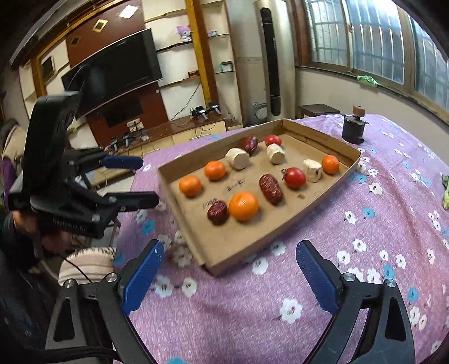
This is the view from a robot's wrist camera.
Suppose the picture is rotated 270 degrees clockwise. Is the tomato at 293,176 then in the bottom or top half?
top

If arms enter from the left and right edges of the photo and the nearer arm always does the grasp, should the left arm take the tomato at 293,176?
no

